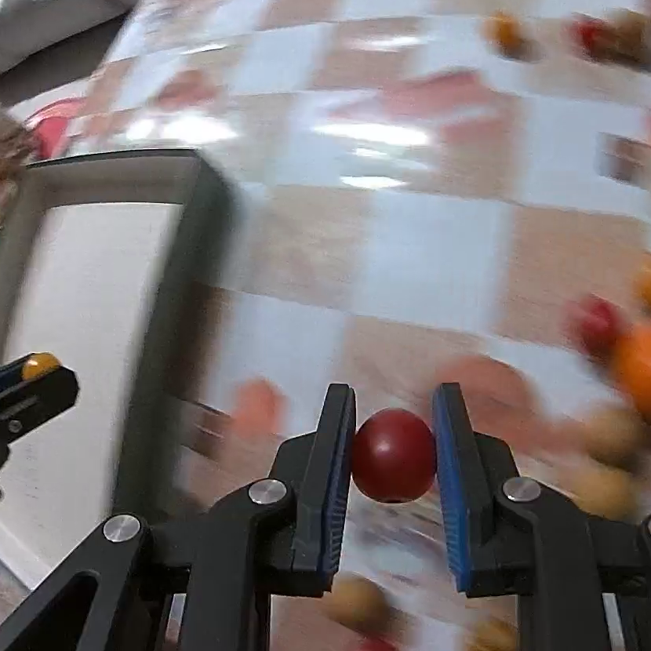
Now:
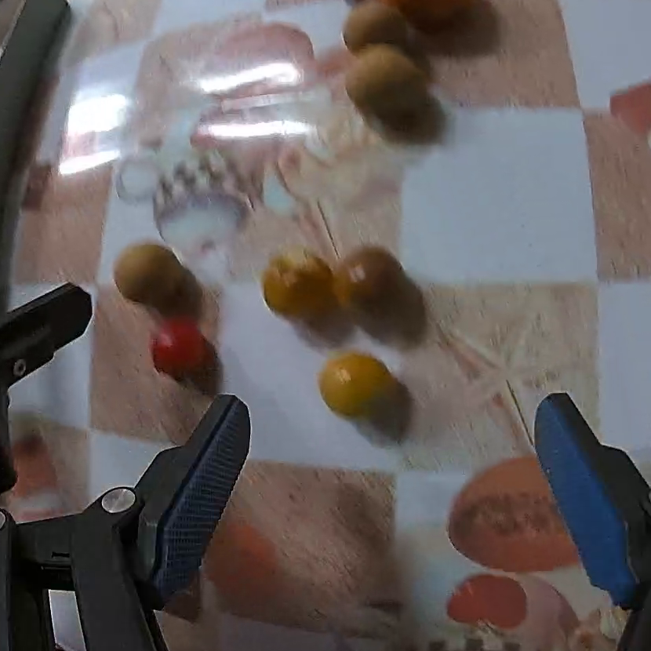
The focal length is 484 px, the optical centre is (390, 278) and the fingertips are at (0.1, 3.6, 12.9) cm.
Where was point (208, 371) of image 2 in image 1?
out of view
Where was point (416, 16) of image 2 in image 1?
out of view
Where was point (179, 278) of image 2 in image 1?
[381, 609]
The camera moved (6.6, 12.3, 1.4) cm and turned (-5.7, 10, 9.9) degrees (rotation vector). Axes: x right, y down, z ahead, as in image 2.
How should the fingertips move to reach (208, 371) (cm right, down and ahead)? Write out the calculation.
In image 1: out of view, so can't triangulate
Estimated depth ≈ 16.5 cm
Right of the camera ≈ -6.7 cm
Down from the camera ≈ 3.4 cm
From the fingertips = (right, down, depth) − fingertips = (-6.7, 3.4, 16.5) − (0.1, 3.6, 12.9) = (-6.8, -0.2, 3.6) cm
Would the fingertips close on that exact spot? no
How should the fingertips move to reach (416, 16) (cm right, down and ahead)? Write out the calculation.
In image 1: out of view, so can't triangulate
Estimated depth ≈ 16.4 cm
Right of the camera ≈ 1.0 cm
Down from the camera ≈ -10.0 cm
From the fingertips = (right, down, depth) − fingertips = (1.0, -10.0, 16.4) − (0.1, 3.6, 12.9) = (0.9, -13.6, 3.5) cm
Would the fingertips close on that exact spot? no
